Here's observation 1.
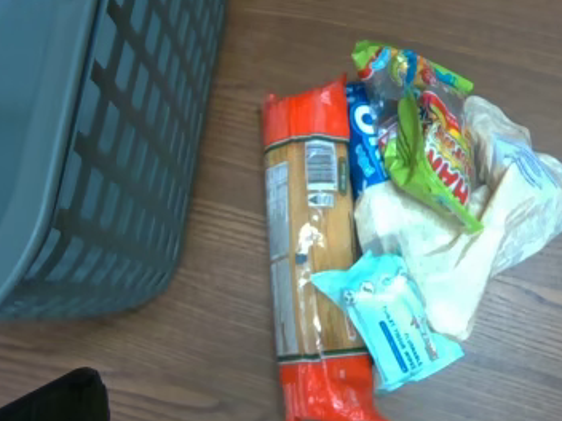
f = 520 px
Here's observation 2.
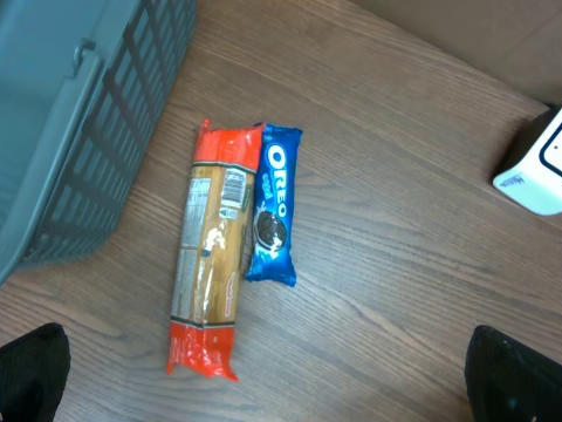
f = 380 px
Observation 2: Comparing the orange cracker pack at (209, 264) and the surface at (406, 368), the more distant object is the surface at (406, 368).
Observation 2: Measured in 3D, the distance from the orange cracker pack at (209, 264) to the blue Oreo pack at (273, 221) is 4 inches.
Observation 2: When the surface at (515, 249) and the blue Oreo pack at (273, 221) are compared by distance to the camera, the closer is the blue Oreo pack at (273, 221).
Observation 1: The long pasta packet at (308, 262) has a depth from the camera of 16 inches.
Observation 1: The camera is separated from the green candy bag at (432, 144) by 15 inches.
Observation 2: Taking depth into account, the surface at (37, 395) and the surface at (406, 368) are 19 inches apart.
